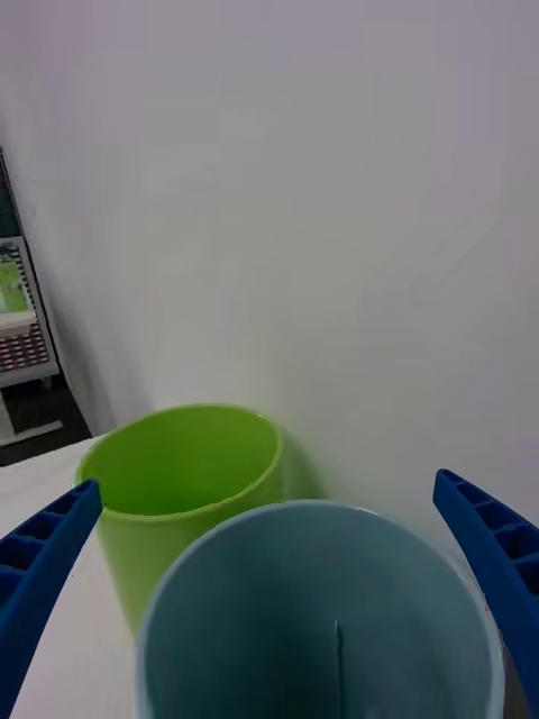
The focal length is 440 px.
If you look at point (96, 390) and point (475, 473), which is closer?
point (475, 473)

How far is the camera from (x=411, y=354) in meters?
0.246

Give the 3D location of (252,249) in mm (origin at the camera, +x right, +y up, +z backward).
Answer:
(-11, 94, -368)

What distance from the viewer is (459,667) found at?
21.5 centimetres

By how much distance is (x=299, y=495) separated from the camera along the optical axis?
419 mm

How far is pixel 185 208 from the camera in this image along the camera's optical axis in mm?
467

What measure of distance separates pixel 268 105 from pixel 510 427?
251 mm

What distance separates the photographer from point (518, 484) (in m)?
0.208

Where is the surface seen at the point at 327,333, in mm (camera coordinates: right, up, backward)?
(43, 21, -308)

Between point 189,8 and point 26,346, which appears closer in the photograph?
point 189,8

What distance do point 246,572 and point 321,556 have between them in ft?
0.164

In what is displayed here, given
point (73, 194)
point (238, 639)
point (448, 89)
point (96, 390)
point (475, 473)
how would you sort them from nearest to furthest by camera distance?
1. point (448, 89)
2. point (475, 473)
3. point (238, 639)
4. point (73, 194)
5. point (96, 390)

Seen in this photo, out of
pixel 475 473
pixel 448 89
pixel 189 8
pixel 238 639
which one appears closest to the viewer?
pixel 448 89

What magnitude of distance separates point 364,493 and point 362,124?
0.796 ft

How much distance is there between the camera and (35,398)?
3217 mm

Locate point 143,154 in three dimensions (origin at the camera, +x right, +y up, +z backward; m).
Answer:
(-0.149, 0.256, -0.538)

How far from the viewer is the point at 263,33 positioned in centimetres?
28.4

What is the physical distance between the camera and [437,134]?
0.648ft

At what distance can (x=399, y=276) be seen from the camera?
9.39 inches

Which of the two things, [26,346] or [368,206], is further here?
[26,346]

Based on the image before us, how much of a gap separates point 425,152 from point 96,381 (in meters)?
1.513

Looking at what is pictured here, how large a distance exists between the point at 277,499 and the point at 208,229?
10.34 inches

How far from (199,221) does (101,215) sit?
0.454 meters
